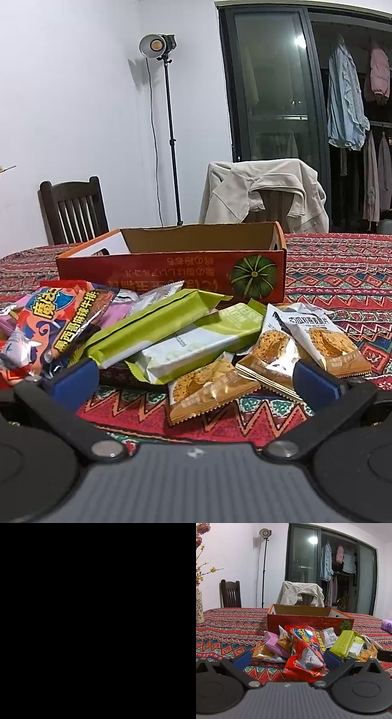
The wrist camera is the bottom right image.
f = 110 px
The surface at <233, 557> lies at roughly 920 millimetres from the camera.
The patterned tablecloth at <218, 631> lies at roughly 345 millimetres from the camera.
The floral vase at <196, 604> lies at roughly 363 millimetres from the camera.
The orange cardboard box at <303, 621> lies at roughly 375 millimetres from the camera.
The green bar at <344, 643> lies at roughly 242 millimetres from the camera.
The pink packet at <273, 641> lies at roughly 233 millimetres from the camera.
